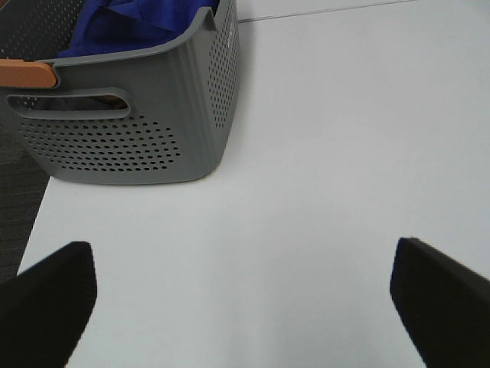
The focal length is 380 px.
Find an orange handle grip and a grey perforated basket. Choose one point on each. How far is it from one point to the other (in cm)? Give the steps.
Orange handle grip: at (27, 74), depth: about 32.2 cm
Grey perforated basket: at (138, 138), depth: about 39.5 cm
Difference across the image: about 8.8 cm
Depth difference = 39.5 - 32.2 = 7.3 cm
Total distance = sqrt(difference across the image^2 + depth difference^2) = sqrt(8.8^2 + 7.3^2) = 11.4 cm
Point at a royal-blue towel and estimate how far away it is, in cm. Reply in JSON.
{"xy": [142, 23], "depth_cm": 50.9}
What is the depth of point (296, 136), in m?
0.499
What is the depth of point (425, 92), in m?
0.529
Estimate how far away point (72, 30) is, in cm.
57.1
